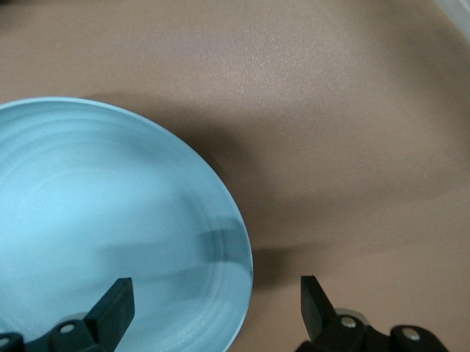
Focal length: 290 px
TCP correction for the blue plate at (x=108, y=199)	left: 6.8 centimetres, up: 4.4 centimetres
